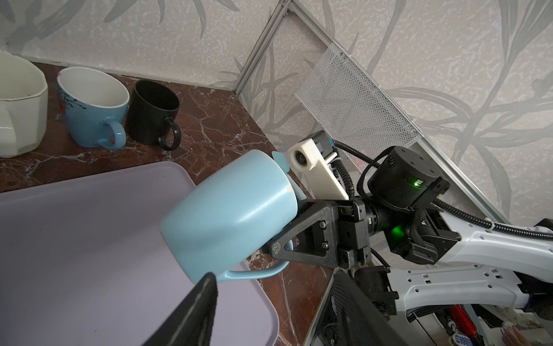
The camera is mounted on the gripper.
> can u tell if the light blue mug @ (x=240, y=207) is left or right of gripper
left
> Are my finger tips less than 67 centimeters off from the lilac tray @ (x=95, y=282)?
yes
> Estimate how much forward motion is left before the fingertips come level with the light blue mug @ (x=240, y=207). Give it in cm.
about 6.5 centimeters
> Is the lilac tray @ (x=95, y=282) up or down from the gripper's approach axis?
down
